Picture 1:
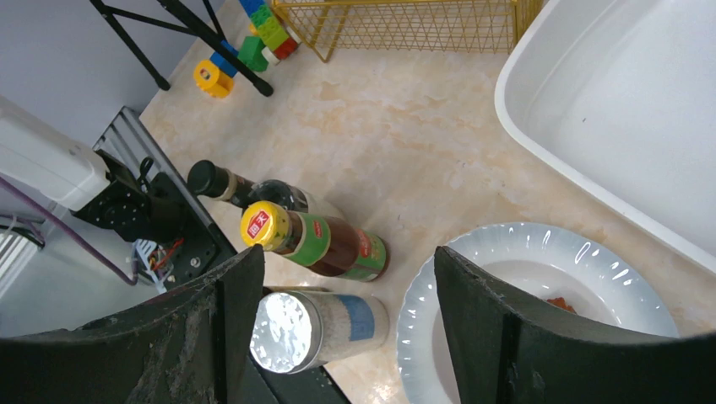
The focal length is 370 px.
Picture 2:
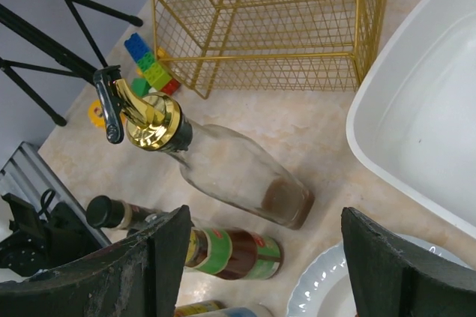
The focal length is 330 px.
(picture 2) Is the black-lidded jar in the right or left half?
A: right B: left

B: left

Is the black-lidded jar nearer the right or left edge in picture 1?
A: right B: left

B: left

